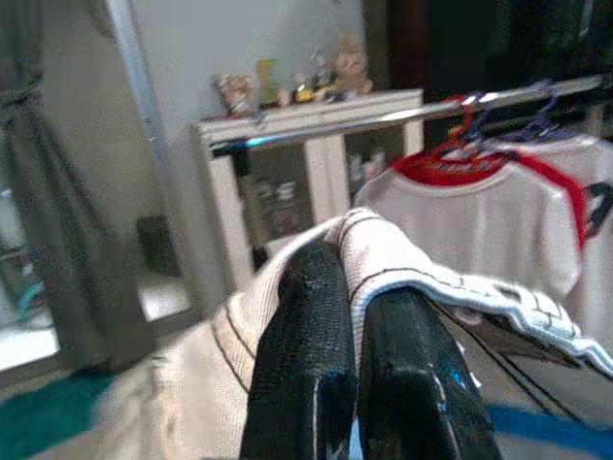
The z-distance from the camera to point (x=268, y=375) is 6.3 cm.
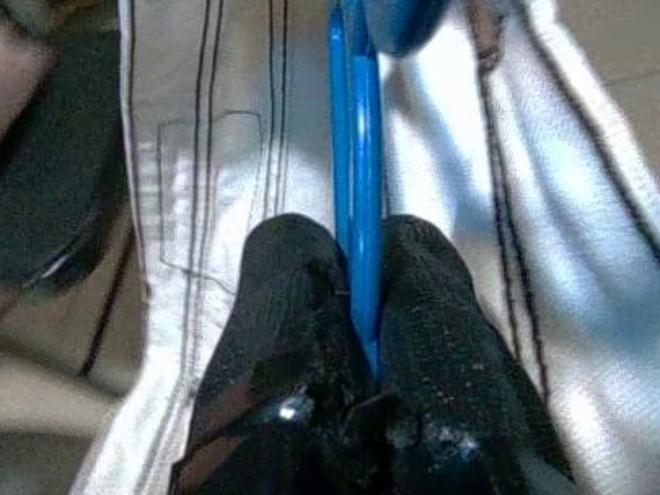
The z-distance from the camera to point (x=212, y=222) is 14.6 cm.
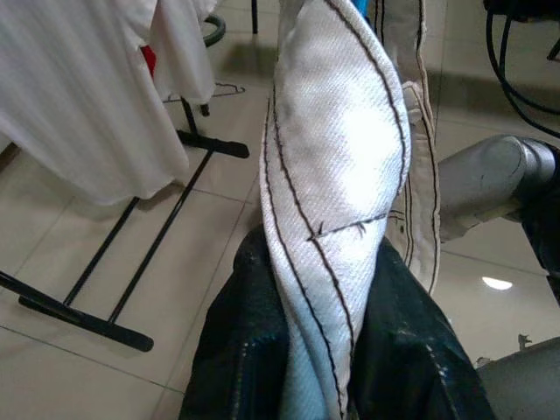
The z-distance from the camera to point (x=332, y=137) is 6.2 cm.
